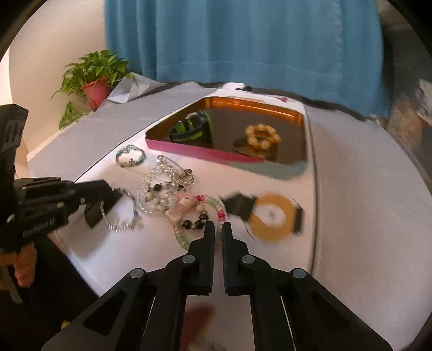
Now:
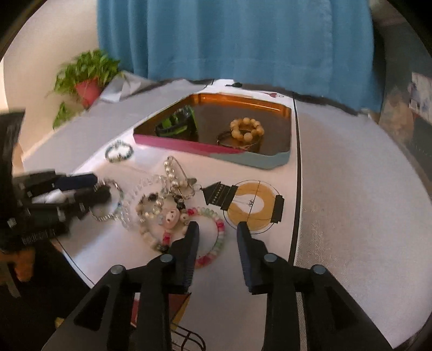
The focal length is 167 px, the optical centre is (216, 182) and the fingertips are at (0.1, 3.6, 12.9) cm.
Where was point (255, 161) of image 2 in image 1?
[273, 170]
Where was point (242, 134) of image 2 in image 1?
[259, 141]
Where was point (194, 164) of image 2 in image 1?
[210, 172]
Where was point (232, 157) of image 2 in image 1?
[250, 166]
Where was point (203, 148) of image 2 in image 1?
[220, 155]
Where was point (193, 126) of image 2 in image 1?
[208, 132]
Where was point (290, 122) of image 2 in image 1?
[304, 129]
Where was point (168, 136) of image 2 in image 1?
[183, 141]
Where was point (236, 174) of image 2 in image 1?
[254, 184]
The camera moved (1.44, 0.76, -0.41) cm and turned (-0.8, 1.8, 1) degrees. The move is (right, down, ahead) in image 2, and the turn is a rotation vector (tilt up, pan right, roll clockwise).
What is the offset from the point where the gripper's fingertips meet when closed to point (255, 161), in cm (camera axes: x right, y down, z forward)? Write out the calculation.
In image 1: (273, 170)
Lens distortion: too large to triangulate
Depth ≈ 18.1 cm
Right of the camera = (x - centre x) · depth / focal length = (255 - 216) · 18.1 / 167 = 4.2 cm
Down from the camera = (y - centre y) · depth / focal length = (161 - 182) · 18.1 / 167 = -2.3 cm
From the fingertips = (right, down, depth) - fingertips = (4.2, -2.3, 18.1) - (0.1, 3.6, 12.9) = (4.1, -5.9, 5.2) cm
Would the fingertips close on that exact spot? no
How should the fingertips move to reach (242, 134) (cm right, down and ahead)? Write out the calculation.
In image 1: (259, 141)
Lens distortion: too large to triangulate
Depth ≈ 23.5 cm
Right of the camera ≈ 3.8 cm
Down from the camera ≈ -7.1 cm
From the fingertips = (right, down, depth) - fingertips = (3.8, -7.1, 23.5) - (0.1, 3.6, 12.9) = (3.7, -10.7, 10.6) cm
Would the fingertips close on that exact spot? no
